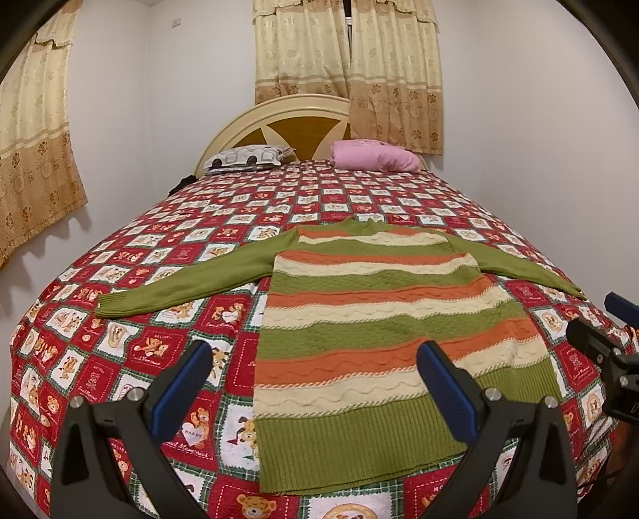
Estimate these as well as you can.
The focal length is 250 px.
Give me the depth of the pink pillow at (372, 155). about 130 centimeters
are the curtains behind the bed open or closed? mostly closed
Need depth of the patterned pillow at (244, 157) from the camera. about 149 centimeters
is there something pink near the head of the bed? yes, there's a pink pillow-like thing there.
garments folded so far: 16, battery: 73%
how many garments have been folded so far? 16 garments
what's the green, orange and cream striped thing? a knitted sweater
